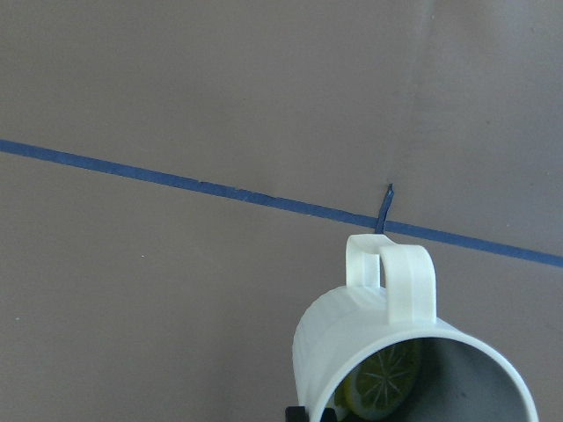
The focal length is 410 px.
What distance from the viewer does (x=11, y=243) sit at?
13.57 inches

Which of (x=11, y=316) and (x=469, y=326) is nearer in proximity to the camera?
(x=11, y=316)

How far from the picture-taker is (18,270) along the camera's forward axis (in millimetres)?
347

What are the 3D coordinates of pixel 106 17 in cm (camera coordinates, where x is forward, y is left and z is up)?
(33.8, 14.5, 16.3)

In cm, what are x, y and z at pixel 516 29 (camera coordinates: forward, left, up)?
(36.8, -21.3, 16.7)

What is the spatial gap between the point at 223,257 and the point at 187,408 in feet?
0.464

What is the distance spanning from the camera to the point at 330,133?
0.361 meters

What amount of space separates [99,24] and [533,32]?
0.381 meters

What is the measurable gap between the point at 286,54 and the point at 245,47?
35 mm

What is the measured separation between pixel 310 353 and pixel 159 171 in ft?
0.757

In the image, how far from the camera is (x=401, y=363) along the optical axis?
21.0 cm

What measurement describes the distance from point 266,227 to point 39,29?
25.0cm

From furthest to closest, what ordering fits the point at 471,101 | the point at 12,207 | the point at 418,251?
the point at 471,101
the point at 12,207
the point at 418,251

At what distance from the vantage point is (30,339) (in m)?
0.352

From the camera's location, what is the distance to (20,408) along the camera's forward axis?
35.6cm

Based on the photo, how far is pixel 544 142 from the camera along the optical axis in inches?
14.93

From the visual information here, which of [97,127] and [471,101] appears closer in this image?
[97,127]

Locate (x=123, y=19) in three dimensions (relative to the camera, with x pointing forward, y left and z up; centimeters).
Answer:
(33.9, 13.1, 16.1)

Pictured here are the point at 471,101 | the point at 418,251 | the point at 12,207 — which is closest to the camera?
the point at 418,251

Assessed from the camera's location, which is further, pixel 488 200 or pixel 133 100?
pixel 488 200

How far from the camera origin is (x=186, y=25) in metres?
0.344

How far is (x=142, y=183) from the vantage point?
351 millimetres

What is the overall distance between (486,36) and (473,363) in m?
0.308
